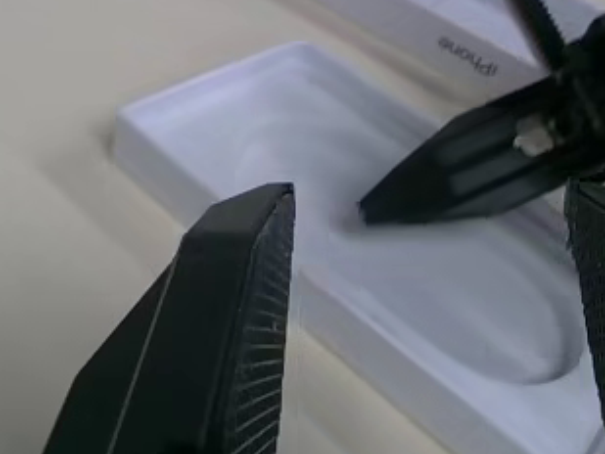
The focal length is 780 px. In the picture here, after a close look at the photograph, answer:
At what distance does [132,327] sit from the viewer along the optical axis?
73 millimetres

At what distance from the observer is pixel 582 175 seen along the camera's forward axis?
23.3cm

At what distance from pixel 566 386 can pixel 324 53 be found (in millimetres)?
154

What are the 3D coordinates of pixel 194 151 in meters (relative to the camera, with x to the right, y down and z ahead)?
(-0.035, -0.025, 0.253)

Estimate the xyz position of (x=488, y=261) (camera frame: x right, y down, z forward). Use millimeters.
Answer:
(61, 11, 249)

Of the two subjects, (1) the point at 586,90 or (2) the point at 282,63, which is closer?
(1) the point at 586,90

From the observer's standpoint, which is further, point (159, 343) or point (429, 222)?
point (429, 222)

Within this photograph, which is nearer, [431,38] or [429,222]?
[429,222]

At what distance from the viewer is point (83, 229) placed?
0.734 feet

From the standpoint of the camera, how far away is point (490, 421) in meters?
0.196

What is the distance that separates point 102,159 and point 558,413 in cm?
15.5

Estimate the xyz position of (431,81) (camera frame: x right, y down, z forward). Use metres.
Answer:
(0.056, -0.064, 0.328)

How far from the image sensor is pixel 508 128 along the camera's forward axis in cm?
23.7

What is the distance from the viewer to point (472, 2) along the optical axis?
1.270 ft

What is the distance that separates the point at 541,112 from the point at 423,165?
4.2 cm

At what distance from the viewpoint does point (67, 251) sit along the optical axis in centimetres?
21.7

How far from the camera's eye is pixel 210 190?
0.227m

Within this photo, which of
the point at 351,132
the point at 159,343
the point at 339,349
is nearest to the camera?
the point at 159,343

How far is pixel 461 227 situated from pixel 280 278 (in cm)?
17.4

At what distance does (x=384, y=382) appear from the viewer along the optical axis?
210mm

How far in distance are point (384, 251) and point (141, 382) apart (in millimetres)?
177

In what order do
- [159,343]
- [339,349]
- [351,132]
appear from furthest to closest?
[351,132] → [339,349] → [159,343]
